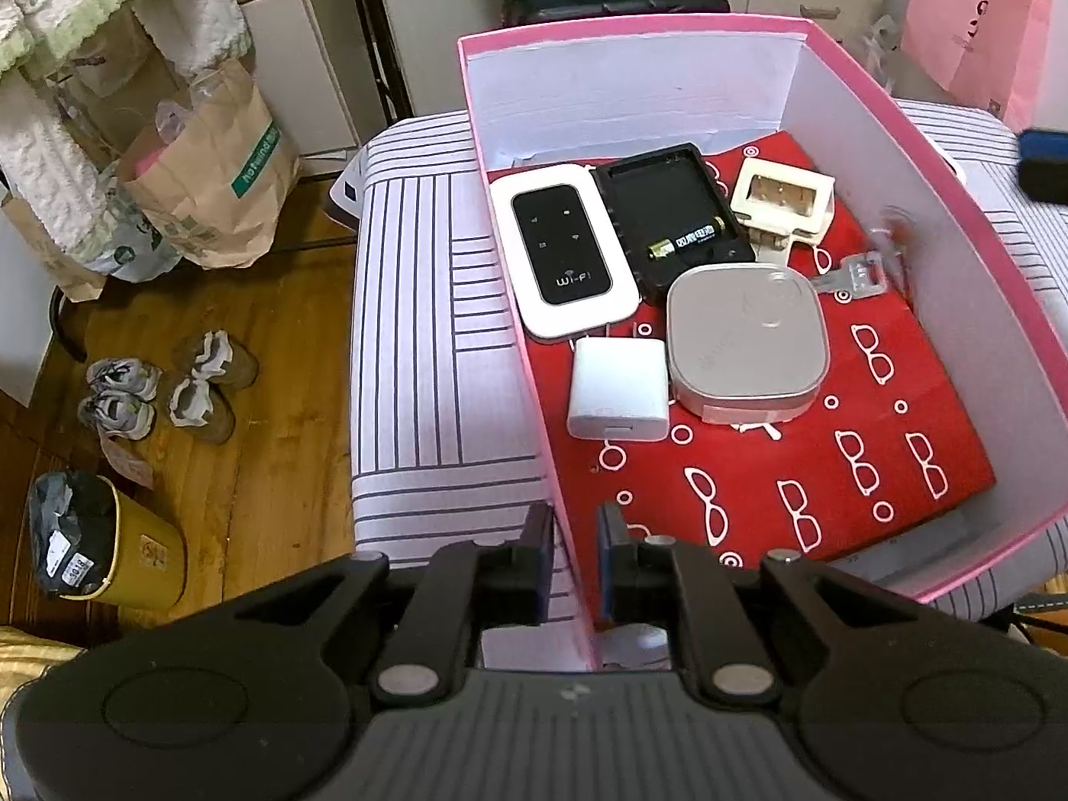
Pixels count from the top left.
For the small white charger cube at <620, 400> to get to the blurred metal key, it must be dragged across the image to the right.
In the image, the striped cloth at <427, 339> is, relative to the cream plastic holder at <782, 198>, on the left.
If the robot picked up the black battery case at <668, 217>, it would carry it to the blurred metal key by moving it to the right in the frame.
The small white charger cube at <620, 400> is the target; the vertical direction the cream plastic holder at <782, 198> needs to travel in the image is down.
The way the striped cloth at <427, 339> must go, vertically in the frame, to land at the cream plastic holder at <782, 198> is up.
